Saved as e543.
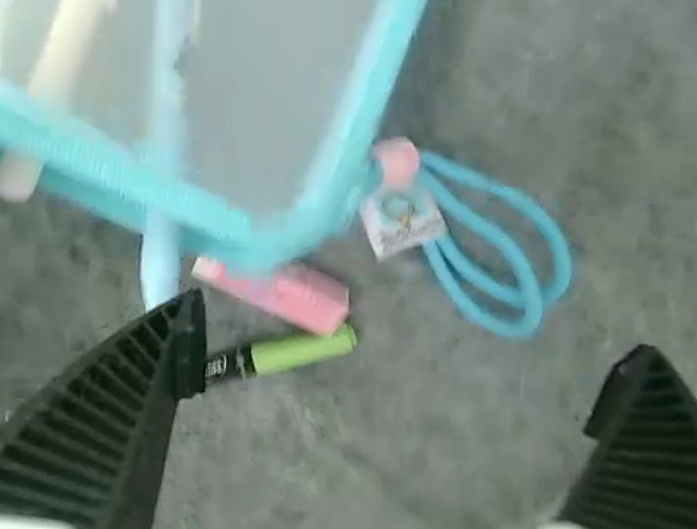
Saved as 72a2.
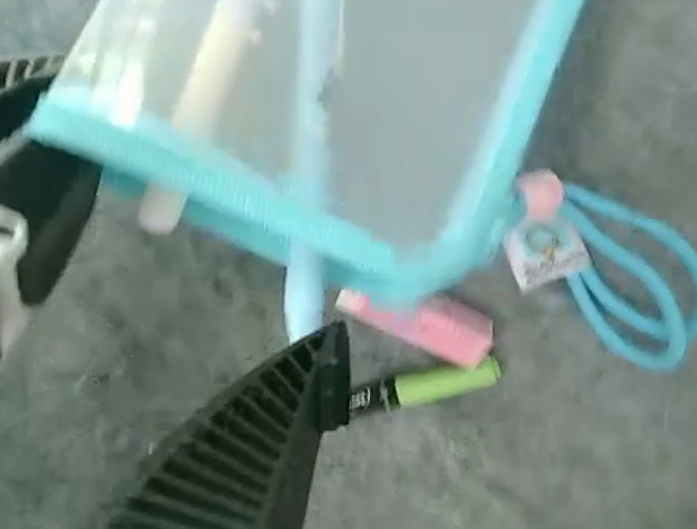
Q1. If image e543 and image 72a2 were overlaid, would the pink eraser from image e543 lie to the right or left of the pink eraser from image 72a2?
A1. left

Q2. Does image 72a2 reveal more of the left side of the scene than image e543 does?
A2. yes

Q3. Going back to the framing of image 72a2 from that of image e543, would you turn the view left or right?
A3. left

